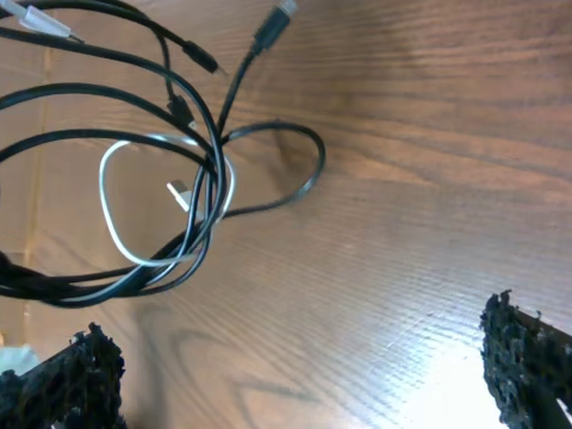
how far away is point column 350, row 392 from point column 528, row 159
Use cm. Leave out the unit.
20.0

Depth reading at point column 559, row 173 (cm)? Leave out the unit.
20.5

ok so point column 528, row 159 and point column 405, row 285, which one is further away from the camera in this shot
point column 405, row 285

